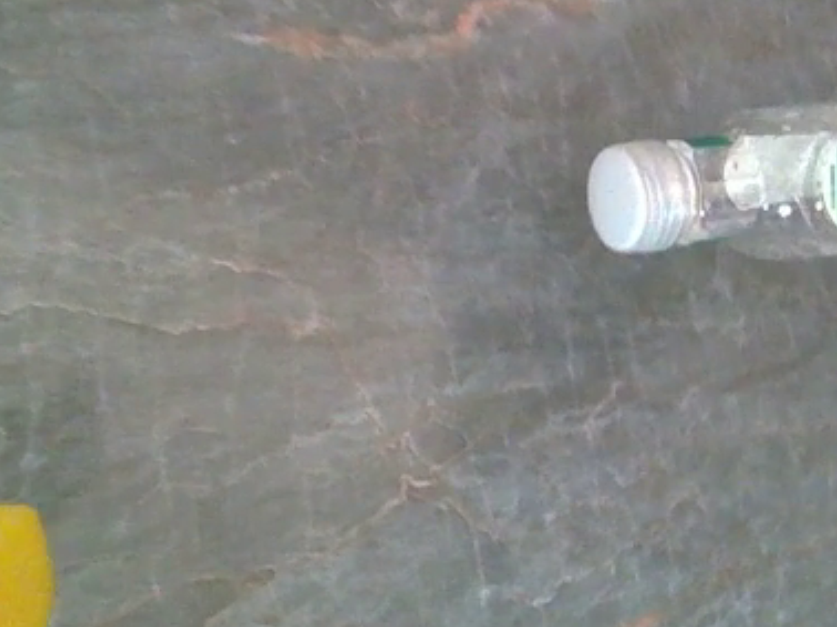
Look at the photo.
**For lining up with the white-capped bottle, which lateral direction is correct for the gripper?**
right

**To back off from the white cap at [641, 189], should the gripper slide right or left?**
left

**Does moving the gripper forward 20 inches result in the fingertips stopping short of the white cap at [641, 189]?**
no

